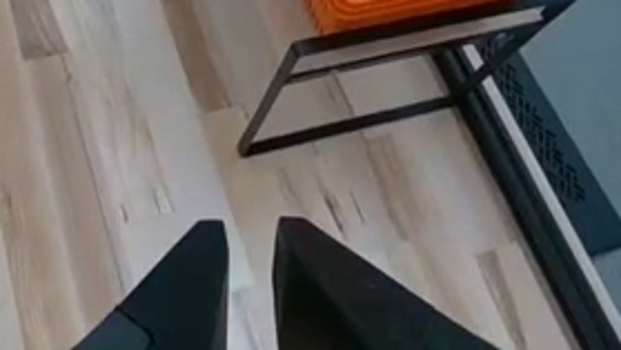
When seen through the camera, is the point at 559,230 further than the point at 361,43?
Yes

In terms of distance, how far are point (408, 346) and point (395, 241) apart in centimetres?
53.3

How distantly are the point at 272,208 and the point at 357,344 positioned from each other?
51.3cm

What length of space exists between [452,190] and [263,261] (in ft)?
0.58

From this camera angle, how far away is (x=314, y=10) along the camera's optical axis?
458mm

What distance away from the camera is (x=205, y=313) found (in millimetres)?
76

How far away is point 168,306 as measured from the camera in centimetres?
7.5

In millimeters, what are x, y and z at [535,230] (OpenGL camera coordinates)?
(175, -43, -626)

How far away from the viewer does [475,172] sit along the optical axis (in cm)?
64.5

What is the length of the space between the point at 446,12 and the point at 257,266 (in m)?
0.23

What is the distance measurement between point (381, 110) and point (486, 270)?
0.16 meters

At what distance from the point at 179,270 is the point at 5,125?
52.1 cm

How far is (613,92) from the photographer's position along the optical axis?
1.87 metres

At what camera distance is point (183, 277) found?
8.3cm

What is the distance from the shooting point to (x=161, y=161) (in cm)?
57.4

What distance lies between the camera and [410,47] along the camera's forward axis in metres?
0.48

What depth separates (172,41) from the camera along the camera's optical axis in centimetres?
62.4

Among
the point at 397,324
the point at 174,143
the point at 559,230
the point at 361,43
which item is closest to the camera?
the point at 397,324

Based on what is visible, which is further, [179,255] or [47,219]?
[47,219]

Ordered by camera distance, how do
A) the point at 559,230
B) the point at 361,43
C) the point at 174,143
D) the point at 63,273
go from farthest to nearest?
the point at 559,230, the point at 174,143, the point at 63,273, the point at 361,43

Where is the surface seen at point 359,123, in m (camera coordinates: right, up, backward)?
(0.039, 0.044, -0.634)

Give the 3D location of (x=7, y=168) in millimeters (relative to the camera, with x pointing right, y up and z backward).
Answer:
(-236, 4, -538)
